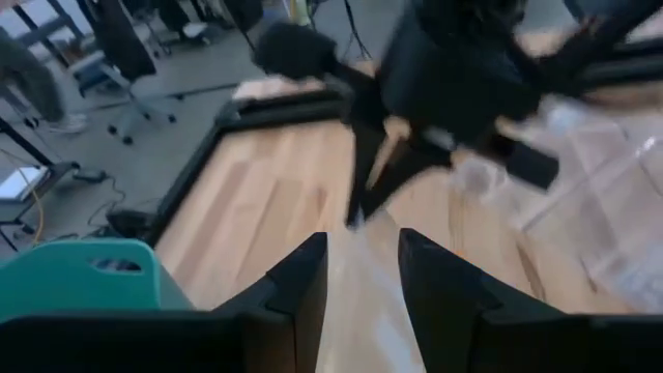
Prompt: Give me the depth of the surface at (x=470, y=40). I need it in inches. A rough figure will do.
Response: Approximately 5 inches

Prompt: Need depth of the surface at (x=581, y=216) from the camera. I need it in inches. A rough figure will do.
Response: Approximately 12 inches

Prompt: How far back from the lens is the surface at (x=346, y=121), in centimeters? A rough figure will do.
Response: Approximately 19 centimeters

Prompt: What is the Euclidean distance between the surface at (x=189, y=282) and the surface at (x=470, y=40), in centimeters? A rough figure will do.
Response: Approximately 36 centimeters

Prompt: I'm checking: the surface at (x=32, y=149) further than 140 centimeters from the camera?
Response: Yes

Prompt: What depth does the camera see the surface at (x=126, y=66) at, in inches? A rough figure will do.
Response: Approximately 93 inches

